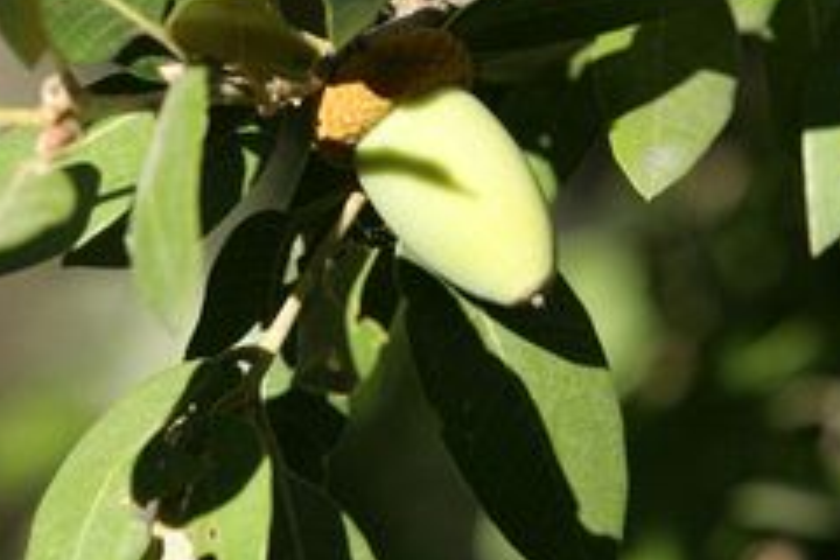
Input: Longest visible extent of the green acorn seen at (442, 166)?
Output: roughly 27 mm
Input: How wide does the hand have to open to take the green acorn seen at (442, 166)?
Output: roughly 14 mm
